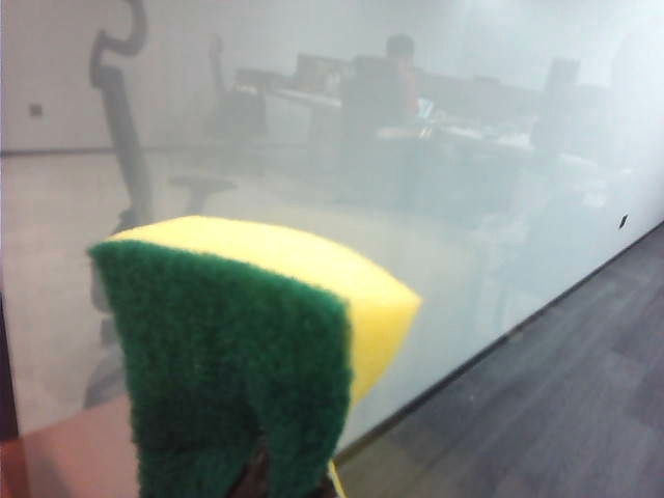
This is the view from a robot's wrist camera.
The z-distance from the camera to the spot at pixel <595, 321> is 2568 mm.
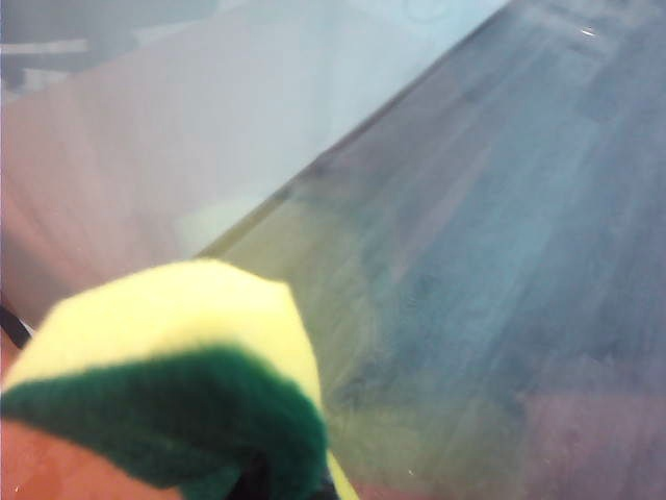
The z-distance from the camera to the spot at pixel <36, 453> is 241 mm.
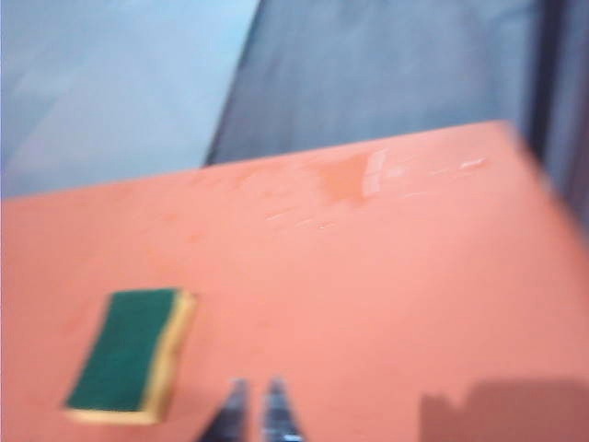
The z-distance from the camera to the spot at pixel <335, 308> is 345 mm.
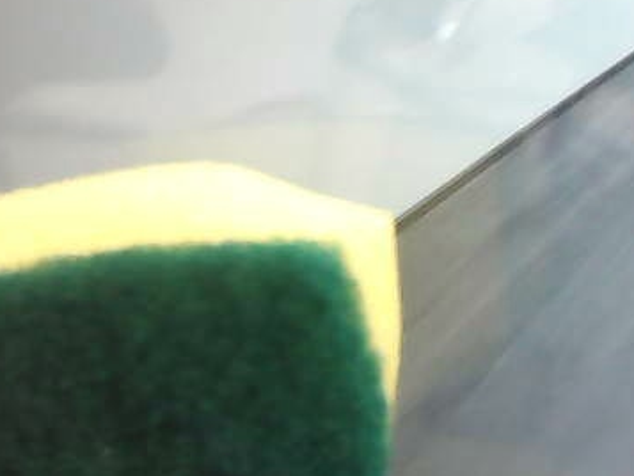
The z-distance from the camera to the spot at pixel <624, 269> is 1915 mm.
